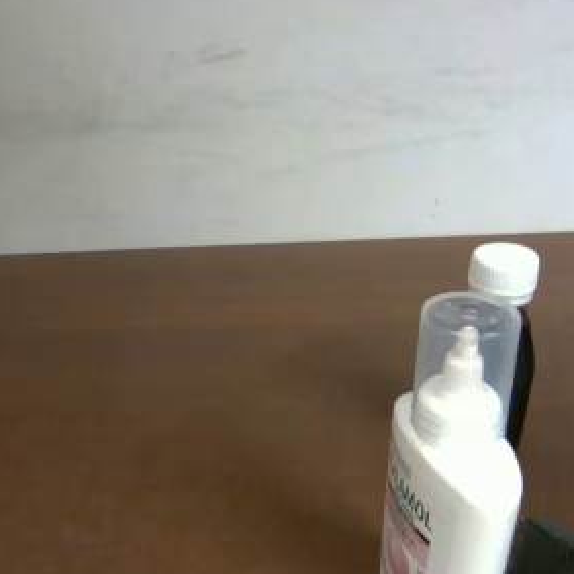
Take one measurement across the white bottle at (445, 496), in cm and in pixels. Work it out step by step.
Actual span ≈ 4.6 cm
Edges: (388, 491), (517, 503)
Span in pixels = √((517 − 388)² + (503 − 491)²) = 130 px
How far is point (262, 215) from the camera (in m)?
0.61
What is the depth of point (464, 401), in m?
0.22
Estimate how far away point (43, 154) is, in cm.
60.3
